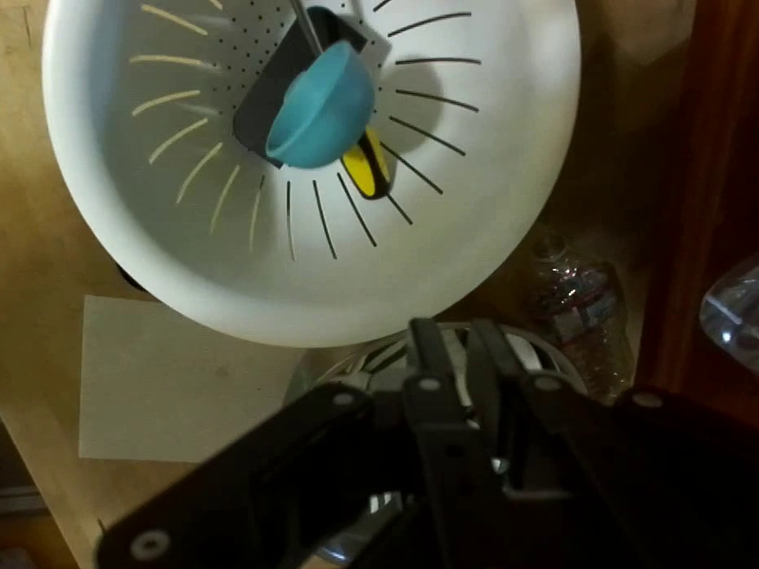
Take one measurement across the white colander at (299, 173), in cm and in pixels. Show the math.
Actual span: about 26.3 cm
Edge pixels: (63, 173), (557, 173)
Apparent span = 557 - 63 = 494 px
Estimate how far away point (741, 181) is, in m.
0.36
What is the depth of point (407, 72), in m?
0.41
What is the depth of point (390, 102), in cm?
42.8
